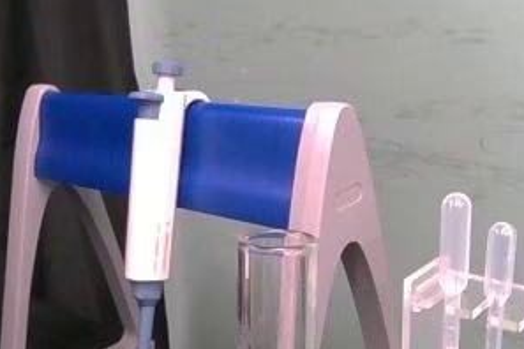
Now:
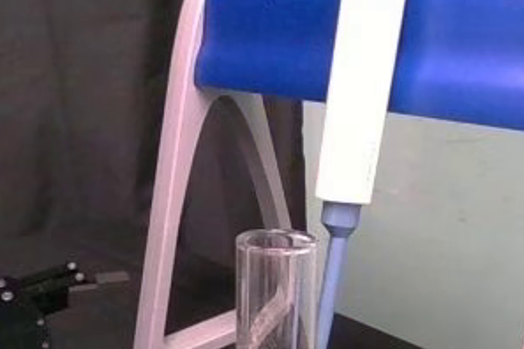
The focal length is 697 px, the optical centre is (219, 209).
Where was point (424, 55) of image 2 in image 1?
[200, 167]
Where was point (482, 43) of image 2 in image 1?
[236, 160]
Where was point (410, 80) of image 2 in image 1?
[191, 185]
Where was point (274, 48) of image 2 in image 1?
[95, 151]
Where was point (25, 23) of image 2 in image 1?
out of view
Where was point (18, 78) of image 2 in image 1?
out of view
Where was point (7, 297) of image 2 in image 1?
out of view
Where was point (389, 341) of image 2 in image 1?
out of view
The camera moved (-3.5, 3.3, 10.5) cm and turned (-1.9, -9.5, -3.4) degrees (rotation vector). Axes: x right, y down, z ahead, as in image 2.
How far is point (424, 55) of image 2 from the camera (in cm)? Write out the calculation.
Match in image 1: (200, 167)
Lens distortion: small
With the camera's turn undone = (200, 167) rotated by (1.9, 9.5, 3.4) degrees = (320, 146)
Disparity in x = 320 - 424 = -104 px
Pixels from centre = 320 - 219 = 101 px
Depth = (focal length * move right - pixels from centre * move ahead) / disparity = (697 * (-3.5) - 101 * 10.5) / (-104) = (-2439.5 - 1060.5) / (-104) = -3500 / (-104) = 33.7 cm
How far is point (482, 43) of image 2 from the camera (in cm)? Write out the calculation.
Match in image 1: (236, 160)
Lens distortion: small
With the camera's turn undone = (236, 160) rotated by (1.9, 9.5, 3.4) degrees = (357, 140)
Disparity in x = 357 - 482 = -125 px
Pixels from centre = 357 - 219 = 138 px
Depth = (focal length * move right - pixels from centre * move ahead) / disparity = (697 * (-3.5) - 138 * 10.5) / (-125) = (-2439.5 - 1449) / (-125) = -3888.5 / (-125) = 31.1 cm
